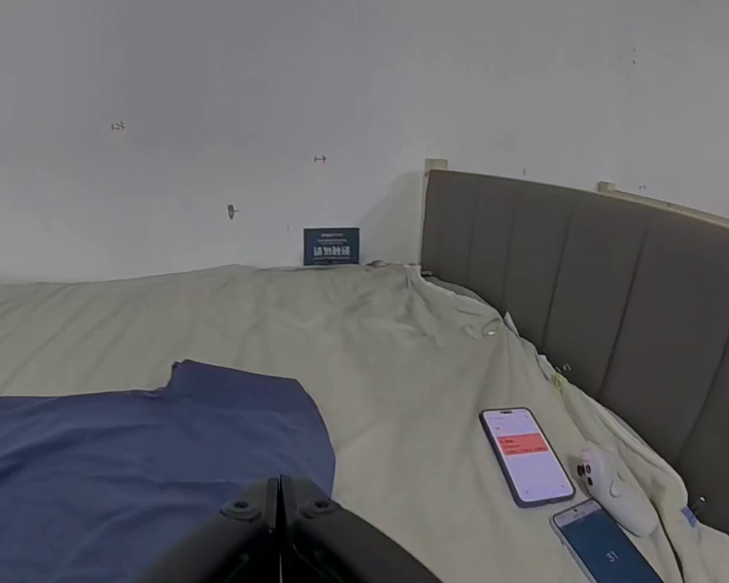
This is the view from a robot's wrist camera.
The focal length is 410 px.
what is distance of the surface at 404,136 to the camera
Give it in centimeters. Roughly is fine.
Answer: About 122 cm
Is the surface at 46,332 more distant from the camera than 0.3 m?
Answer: Yep
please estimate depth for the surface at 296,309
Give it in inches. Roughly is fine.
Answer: About 34 in
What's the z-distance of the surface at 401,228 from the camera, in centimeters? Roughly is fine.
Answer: About 131 cm
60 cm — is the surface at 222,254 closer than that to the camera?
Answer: Nope
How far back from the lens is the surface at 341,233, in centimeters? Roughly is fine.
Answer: About 127 cm
